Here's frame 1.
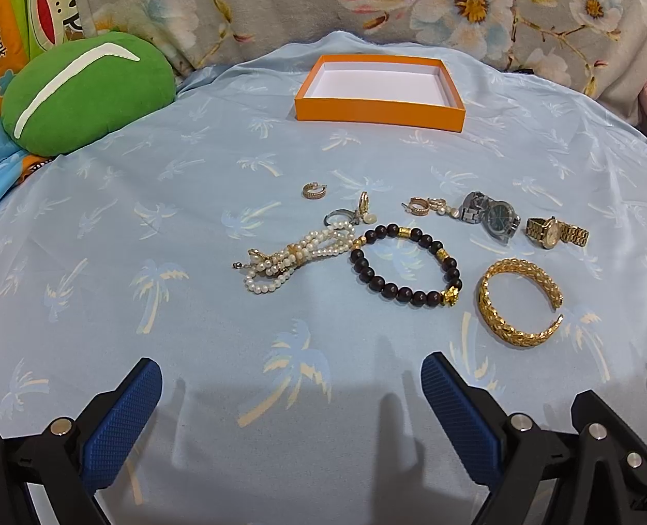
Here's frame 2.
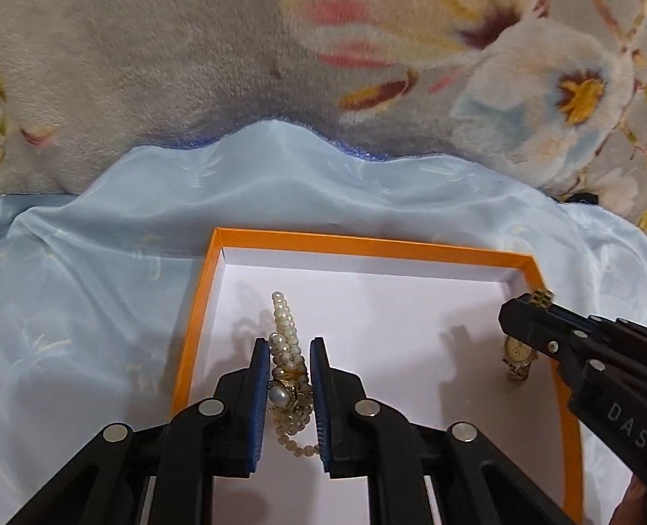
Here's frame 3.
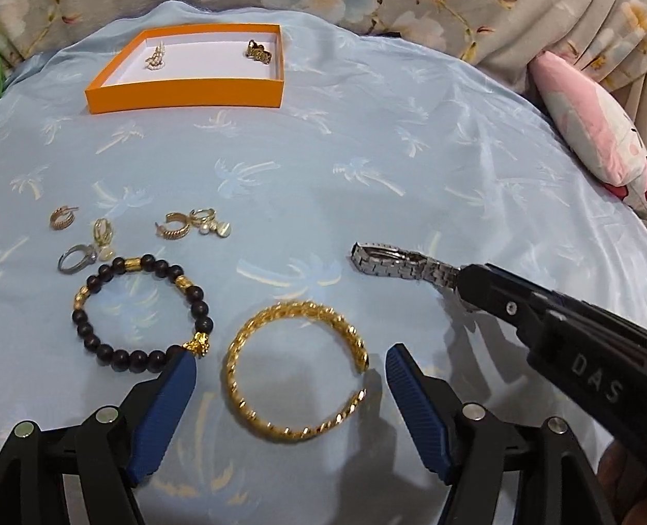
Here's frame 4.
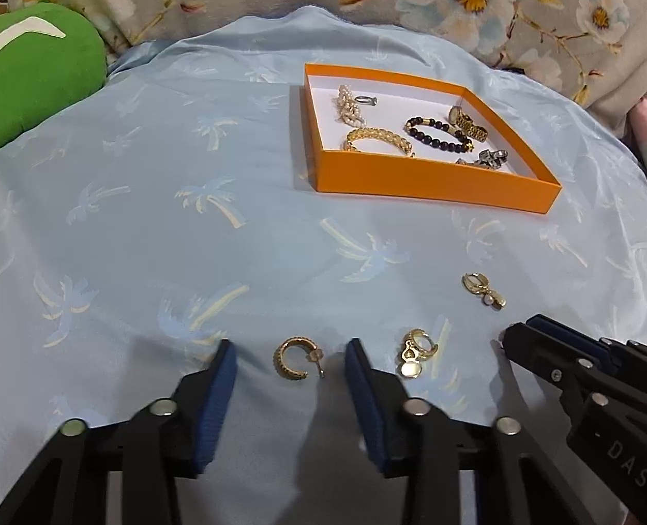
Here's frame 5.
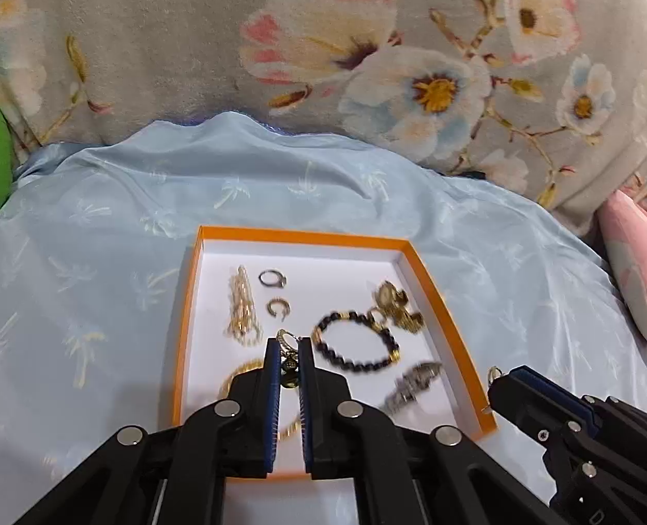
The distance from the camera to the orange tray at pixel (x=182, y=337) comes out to 184 mm.
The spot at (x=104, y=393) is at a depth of 159 mm.
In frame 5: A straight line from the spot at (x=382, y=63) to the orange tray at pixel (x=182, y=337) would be 378 mm long.
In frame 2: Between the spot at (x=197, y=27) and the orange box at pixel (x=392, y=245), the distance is 175 mm.
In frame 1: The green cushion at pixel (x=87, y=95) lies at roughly 376 mm from the camera.
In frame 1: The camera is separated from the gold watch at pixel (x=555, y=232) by 191 mm.
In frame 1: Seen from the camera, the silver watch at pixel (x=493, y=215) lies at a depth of 204 mm.
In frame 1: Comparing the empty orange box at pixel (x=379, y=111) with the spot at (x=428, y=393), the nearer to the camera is the spot at (x=428, y=393).
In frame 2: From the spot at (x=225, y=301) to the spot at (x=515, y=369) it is 181 mm.
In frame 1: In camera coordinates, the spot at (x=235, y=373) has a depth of 139 mm.
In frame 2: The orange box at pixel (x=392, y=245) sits 177 mm from the camera.
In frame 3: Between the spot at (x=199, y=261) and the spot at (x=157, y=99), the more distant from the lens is the spot at (x=157, y=99).
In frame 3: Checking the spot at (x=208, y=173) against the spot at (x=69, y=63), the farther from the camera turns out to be the spot at (x=69, y=63).
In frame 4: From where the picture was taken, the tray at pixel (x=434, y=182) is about 201 mm away.
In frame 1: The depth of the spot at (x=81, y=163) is 342 mm.
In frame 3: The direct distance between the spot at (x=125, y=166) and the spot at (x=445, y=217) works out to 233 mm.
